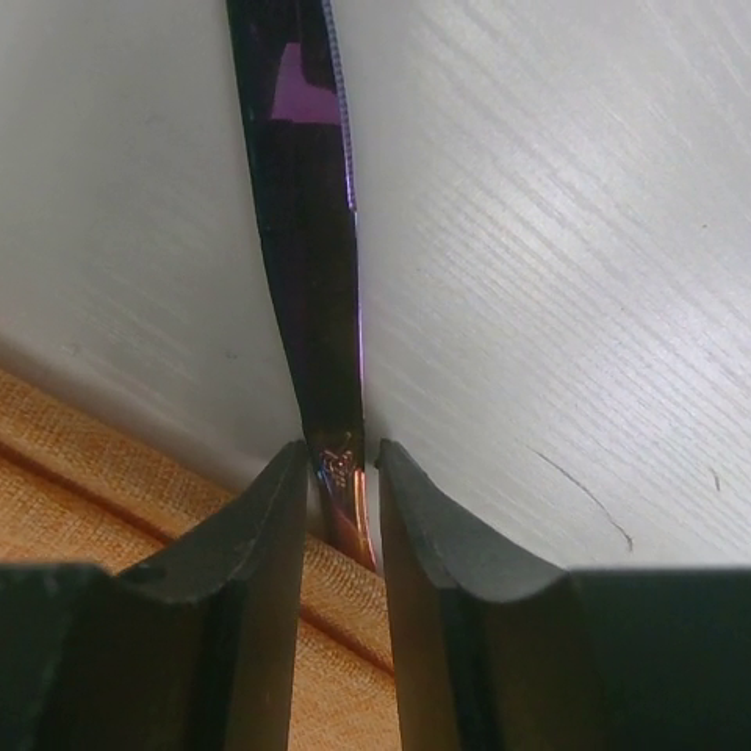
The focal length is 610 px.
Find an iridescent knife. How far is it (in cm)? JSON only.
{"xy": [290, 85], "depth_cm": 11.2}
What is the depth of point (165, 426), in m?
0.15
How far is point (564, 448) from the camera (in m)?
0.16
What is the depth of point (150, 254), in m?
0.13
